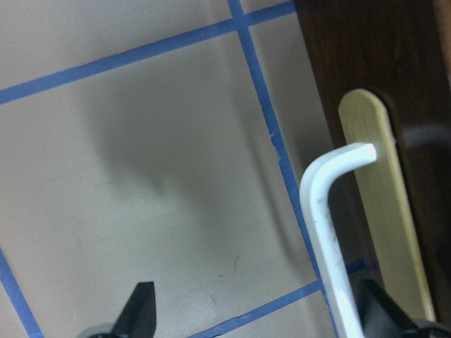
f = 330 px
Does the white handle at pixel (x=323, y=225) lie on the left-hand or right-hand side of the gripper? Tell me briefly.
I'm going with right.
wrist view, how much up or down to line the jaws with the white handle at pixel (x=323, y=225)? Tell me briefly.
1.2 in up in the tool frame.
